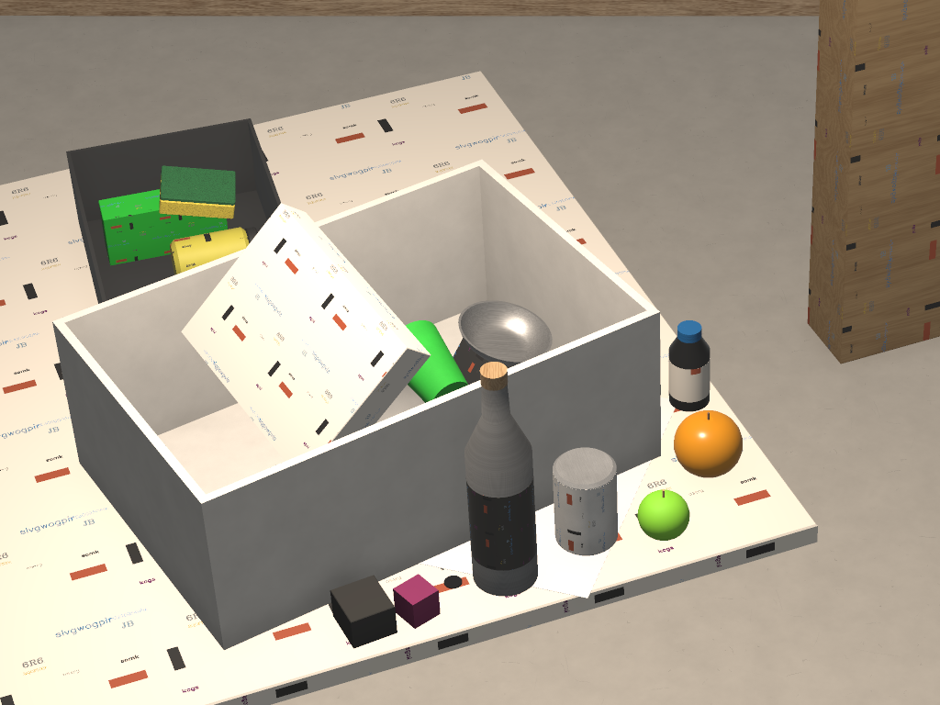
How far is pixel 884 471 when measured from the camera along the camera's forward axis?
13.539 feet

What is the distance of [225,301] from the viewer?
9.796 ft

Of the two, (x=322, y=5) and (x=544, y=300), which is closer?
(x=544, y=300)

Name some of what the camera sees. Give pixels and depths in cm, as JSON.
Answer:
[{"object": "cube", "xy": [417, 601], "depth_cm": 282.8}, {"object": "bowl", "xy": [504, 331], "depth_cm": 306.2}]

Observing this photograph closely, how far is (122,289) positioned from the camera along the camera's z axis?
3396 millimetres

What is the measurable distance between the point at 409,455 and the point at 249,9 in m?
2.76

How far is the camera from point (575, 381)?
2.92m

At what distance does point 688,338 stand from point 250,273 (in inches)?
21.40

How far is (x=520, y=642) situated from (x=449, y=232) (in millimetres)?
872

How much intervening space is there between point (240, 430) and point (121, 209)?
42.3cm

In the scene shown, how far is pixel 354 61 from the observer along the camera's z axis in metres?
5.25

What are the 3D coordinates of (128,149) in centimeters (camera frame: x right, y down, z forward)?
(-47.4, -28.2, 347.9)

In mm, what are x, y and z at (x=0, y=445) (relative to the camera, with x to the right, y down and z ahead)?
(-590, 117, 3148)

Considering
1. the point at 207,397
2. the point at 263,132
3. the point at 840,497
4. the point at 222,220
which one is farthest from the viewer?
the point at 840,497

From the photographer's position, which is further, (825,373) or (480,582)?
(825,373)

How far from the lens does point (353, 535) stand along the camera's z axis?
285.1cm

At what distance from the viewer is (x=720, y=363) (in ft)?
14.36

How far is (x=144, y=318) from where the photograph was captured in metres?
3.04
